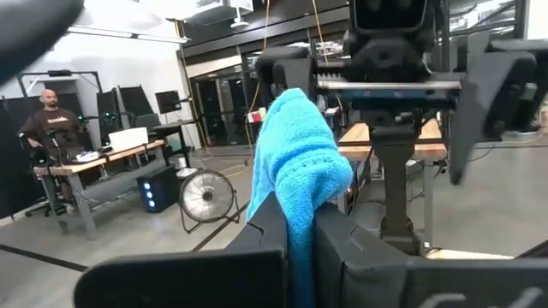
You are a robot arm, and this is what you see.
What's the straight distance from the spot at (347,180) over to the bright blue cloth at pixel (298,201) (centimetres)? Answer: 1.9 cm.
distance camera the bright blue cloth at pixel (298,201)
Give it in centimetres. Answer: 8.4 cm.
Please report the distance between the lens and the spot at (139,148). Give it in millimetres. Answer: 3401 mm.
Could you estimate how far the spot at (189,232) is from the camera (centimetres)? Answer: 280.9 cm.
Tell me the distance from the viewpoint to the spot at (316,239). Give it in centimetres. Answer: 8.0 cm.
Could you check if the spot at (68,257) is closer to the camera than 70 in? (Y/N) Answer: N.
